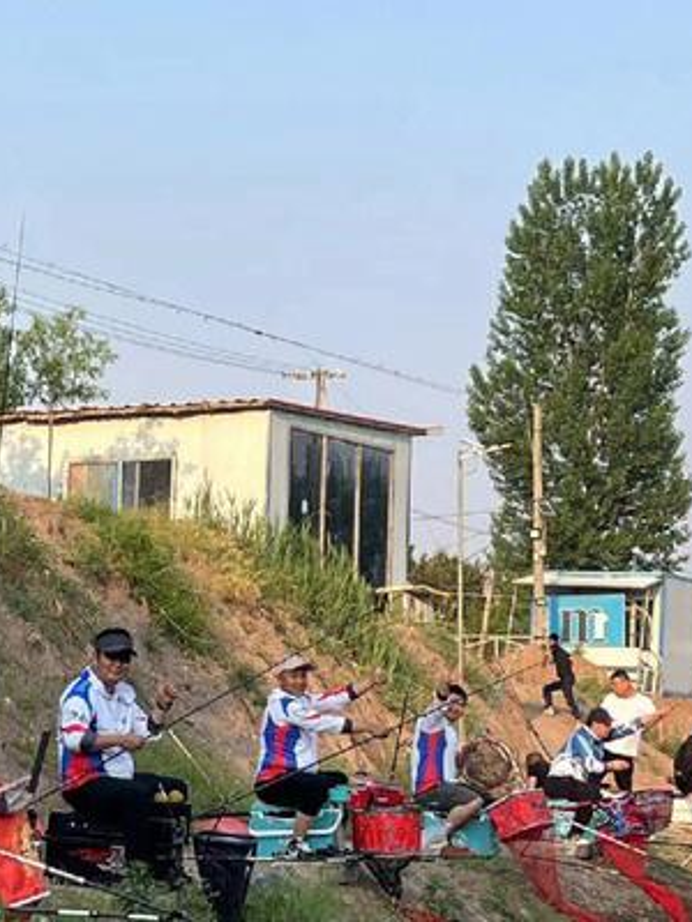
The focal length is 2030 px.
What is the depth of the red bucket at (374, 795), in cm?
1366.4
